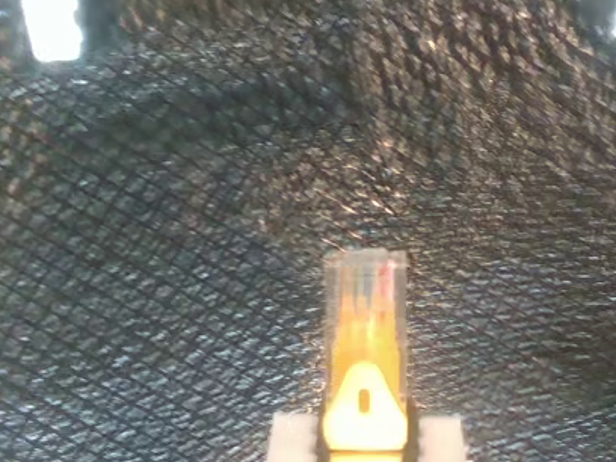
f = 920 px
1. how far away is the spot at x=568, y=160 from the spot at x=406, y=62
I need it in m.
0.092 m
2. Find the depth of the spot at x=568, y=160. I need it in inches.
17.4 in
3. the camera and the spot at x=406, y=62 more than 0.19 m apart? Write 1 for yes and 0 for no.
1
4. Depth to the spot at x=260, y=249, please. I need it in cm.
42.9 cm
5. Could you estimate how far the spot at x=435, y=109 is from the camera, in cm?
43.7 cm
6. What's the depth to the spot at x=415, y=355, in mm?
432 mm
